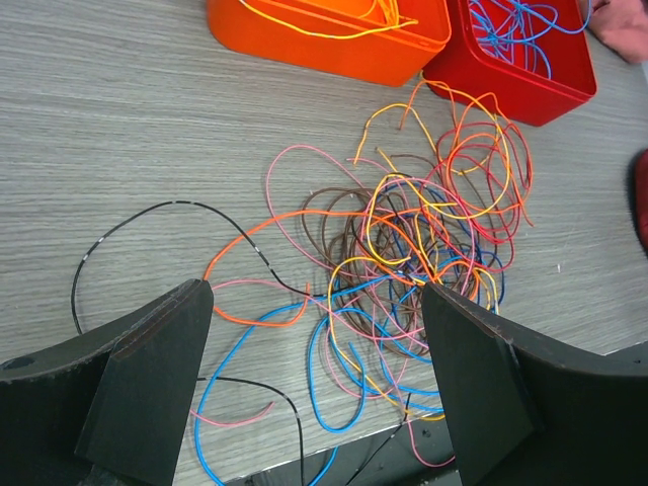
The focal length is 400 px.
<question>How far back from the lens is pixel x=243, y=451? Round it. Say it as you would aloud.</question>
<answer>Twenty-three centimetres.</answer>
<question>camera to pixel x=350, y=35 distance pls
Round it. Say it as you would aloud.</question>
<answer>Twenty-seven centimetres.</answer>
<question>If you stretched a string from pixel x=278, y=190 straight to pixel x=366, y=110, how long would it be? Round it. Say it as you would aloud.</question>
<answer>Eleven centimetres.</answer>
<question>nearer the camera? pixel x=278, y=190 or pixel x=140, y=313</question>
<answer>Pixel x=140, y=313.</answer>
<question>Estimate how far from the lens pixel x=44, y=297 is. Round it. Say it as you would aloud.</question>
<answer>Twenty centimetres.</answer>
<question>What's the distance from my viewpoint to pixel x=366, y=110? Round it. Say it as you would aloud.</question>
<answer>Thirty-four centimetres.</answer>
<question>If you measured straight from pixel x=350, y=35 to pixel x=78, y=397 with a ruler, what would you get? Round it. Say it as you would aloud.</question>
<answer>Twenty-seven centimetres.</answer>
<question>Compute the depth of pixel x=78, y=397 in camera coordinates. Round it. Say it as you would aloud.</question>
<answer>Seven centimetres.</answer>
